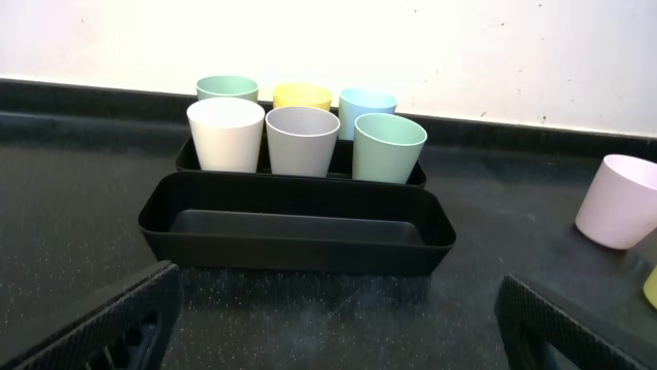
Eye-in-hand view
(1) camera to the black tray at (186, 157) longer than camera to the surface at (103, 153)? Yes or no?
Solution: No.
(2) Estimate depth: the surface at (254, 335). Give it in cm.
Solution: 23.2
